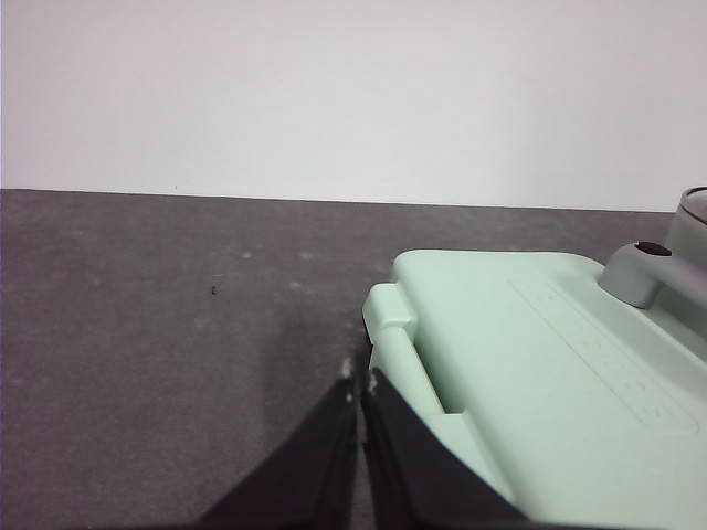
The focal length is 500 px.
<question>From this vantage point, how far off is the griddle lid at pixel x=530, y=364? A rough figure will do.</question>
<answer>It's 25cm away.</answer>
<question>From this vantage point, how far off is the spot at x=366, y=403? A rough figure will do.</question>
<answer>It's 10cm away.</answer>
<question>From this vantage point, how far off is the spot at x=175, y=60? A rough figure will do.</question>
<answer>It's 61cm away.</answer>
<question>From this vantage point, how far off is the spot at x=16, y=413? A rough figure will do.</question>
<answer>It's 30cm away.</answer>
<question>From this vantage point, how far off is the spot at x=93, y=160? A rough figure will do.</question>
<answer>It's 65cm away.</answer>
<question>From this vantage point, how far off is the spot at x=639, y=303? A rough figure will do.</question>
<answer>It's 31cm away.</answer>
